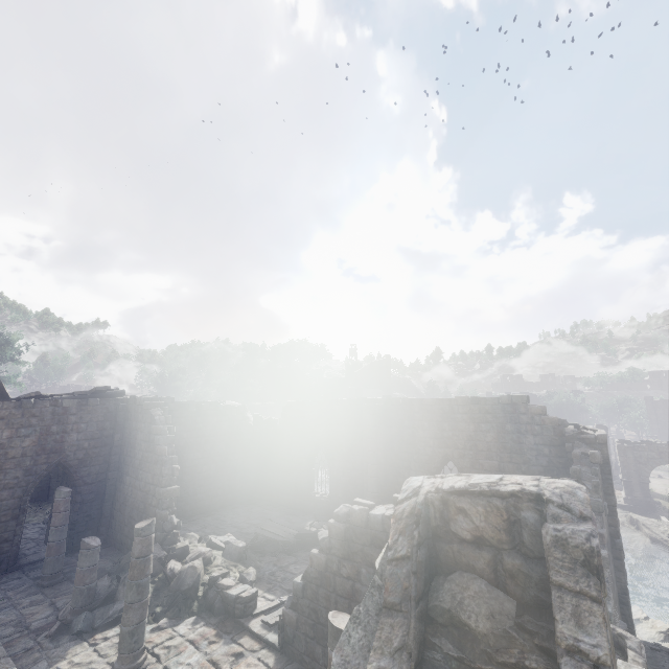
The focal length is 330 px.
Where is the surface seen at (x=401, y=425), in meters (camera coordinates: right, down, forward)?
(3.66, 4.96, 18.16)

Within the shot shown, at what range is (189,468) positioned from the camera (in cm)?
2025

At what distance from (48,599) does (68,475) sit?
18.5 feet

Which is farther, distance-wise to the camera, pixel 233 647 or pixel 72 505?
pixel 72 505

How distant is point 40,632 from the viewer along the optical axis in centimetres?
984

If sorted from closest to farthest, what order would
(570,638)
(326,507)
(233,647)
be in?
(570,638)
(233,647)
(326,507)

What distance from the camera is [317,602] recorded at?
27.8 feet

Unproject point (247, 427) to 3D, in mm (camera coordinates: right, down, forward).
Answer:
(-6209, 6581, 23797)

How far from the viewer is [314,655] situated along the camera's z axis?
8305 millimetres

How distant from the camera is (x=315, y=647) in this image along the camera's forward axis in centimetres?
832

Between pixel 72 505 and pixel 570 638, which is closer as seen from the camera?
pixel 570 638

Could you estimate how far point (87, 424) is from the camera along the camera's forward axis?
16.5 metres

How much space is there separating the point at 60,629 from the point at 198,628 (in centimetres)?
407

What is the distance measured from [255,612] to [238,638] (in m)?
0.92

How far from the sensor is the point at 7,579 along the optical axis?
42.7 feet

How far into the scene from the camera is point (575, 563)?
1.84m

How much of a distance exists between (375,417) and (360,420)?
141cm

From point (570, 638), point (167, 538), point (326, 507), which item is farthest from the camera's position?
point (326, 507)

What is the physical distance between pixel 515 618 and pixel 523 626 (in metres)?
0.06

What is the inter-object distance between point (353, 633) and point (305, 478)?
20.6 metres

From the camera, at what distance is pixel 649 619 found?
17125 mm

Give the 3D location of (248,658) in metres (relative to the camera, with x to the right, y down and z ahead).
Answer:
(-2.25, 8.44, 8.73)

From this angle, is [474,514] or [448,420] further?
[448,420]
